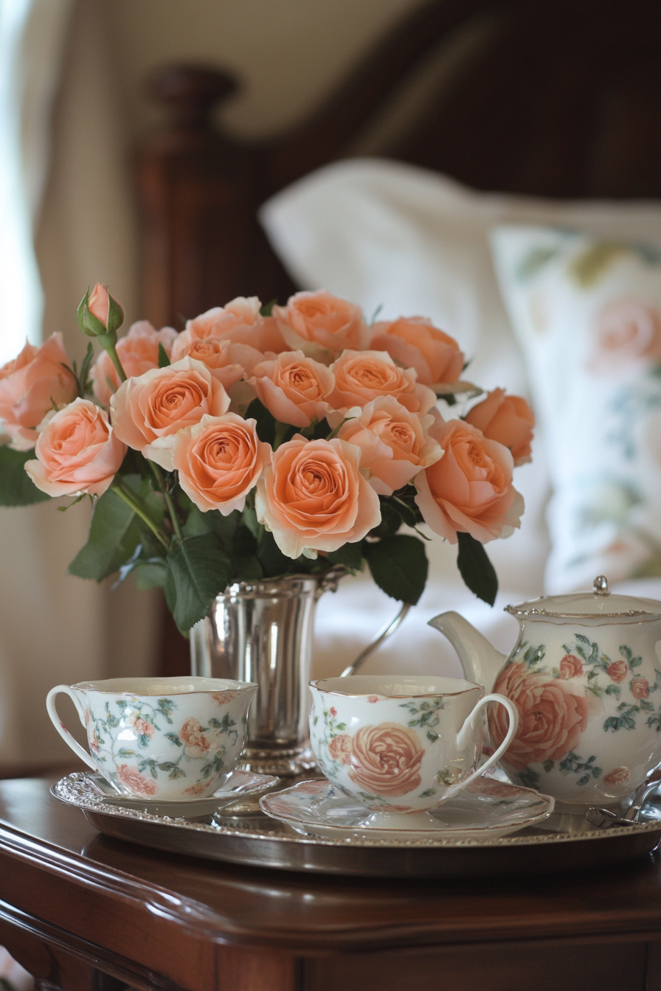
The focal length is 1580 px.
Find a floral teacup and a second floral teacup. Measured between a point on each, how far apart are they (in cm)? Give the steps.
Floral teacup: pixel (401, 740), depth: about 79.2 cm
Second floral teacup: pixel (158, 732), depth: about 81.8 cm
Offset across the image: about 12.4 cm
Depth offset = 81.8 - 79.2 = 2.6 cm
Total distance = sqrt(offset across the image^2 + depth offset^2) = sqrt(12.4^2 + 2.6^2) = 12.7 cm
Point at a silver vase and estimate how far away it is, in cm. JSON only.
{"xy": [268, 661], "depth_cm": 94.9}
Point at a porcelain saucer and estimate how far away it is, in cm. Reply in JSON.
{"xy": [446, 820], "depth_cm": 82.6}
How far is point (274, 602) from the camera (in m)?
0.950
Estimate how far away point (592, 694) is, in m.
0.847
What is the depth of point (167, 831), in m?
0.818
